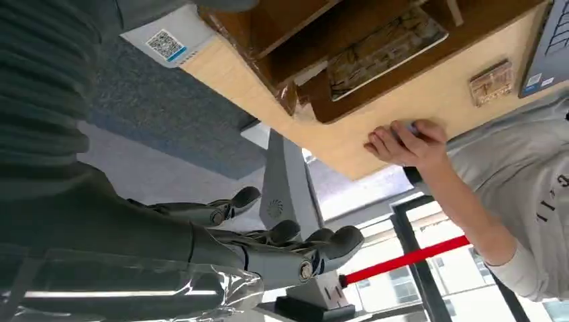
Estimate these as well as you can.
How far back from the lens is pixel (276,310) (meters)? 1.124 meters
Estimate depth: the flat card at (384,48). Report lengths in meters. 0.142 meters
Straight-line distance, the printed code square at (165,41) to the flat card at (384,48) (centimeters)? 17.7 centimeters
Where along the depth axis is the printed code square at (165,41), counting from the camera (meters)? 0.234 meters
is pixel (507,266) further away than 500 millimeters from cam Yes
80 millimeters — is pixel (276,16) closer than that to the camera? No
